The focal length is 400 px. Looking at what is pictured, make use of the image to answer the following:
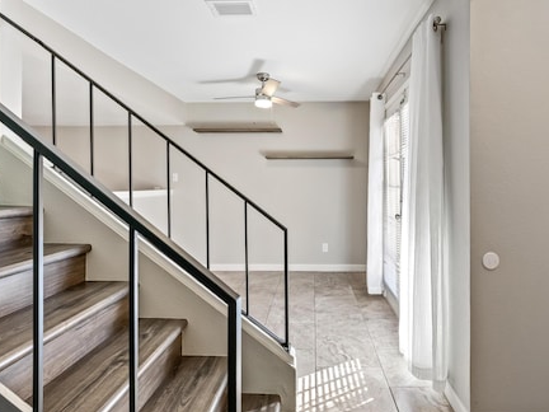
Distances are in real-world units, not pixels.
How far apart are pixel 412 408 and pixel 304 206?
3680mm

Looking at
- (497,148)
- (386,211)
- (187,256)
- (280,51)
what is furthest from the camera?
(386,211)

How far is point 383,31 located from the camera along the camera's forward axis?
3066mm

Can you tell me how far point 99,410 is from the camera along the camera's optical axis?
4.56ft

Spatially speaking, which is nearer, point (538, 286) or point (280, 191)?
point (538, 286)

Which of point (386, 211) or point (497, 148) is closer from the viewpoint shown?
point (497, 148)

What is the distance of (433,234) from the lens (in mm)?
2286

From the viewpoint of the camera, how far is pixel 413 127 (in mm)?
2608

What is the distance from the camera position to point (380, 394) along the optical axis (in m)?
2.46

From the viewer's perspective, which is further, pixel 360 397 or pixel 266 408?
pixel 360 397

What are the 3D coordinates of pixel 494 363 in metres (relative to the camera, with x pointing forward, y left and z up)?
(2.00, -1.14, -0.80)

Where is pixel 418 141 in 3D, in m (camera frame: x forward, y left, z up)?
(2.45, -0.92, 0.41)

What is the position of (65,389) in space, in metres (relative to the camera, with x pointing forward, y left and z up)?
(1.51, 0.73, -0.64)

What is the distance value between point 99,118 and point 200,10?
3.50 m

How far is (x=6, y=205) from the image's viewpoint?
2.26m

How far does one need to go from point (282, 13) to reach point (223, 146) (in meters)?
3.21

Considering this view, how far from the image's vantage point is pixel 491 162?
1951 millimetres

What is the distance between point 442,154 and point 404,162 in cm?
131

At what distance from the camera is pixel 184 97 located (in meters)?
5.50

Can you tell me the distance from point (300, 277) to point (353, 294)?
97cm

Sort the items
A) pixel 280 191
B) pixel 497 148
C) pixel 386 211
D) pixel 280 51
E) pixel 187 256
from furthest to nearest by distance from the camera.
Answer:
pixel 280 191, pixel 386 211, pixel 280 51, pixel 497 148, pixel 187 256

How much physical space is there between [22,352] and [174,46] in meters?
2.86

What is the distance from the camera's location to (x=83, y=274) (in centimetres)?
217
